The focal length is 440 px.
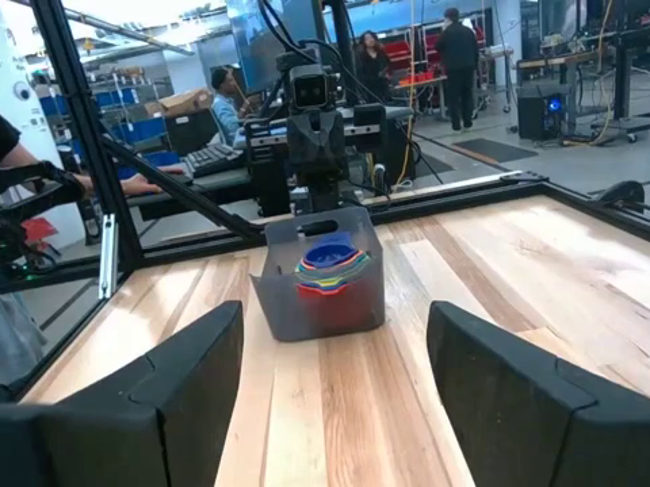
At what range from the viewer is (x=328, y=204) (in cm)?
74.4

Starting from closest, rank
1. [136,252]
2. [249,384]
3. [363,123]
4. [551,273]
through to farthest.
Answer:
[249,384] → [551,273] → [363,123] → [136,252]

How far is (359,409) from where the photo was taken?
35.6 cm

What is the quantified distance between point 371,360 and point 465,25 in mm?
4633

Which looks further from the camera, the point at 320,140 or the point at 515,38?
the point at 515,38

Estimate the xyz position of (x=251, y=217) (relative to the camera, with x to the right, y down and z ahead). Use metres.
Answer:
(-0.194, -0.069, 1.135)

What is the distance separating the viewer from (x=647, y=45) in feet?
13.024

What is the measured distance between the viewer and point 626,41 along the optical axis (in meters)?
4.013

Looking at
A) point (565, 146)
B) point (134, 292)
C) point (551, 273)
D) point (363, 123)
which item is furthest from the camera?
point (565, 146)

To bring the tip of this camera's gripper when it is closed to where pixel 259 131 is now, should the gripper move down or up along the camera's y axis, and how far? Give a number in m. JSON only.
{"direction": "up", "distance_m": 0.167}

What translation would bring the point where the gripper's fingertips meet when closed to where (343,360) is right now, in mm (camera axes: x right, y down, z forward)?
(13, 93, 312)

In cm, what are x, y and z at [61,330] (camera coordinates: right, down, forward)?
(-37.1, 12.3, 59.2)

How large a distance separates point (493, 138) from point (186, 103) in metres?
3.160

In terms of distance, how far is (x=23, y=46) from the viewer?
367.3cm

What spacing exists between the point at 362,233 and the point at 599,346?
29.5cm

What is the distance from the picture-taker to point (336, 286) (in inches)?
17.39

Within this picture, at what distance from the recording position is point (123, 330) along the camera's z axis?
0.557 meters

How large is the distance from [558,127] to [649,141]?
74.0 cm

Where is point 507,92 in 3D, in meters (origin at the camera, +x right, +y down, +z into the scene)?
(1.844, -1.540, 4.581)

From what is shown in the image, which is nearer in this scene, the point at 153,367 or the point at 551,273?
the point at 153,367

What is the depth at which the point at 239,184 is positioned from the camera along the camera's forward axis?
1094mm

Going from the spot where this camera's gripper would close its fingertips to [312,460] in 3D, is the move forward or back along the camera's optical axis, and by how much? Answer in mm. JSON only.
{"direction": "forward", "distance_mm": 203}

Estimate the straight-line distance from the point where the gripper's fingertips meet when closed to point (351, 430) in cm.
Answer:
25.8

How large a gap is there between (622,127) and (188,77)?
4023 mm

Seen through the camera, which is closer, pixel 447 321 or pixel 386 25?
pixel 447 321

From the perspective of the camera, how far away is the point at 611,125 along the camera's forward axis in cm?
417.3

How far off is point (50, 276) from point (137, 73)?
403.9cm
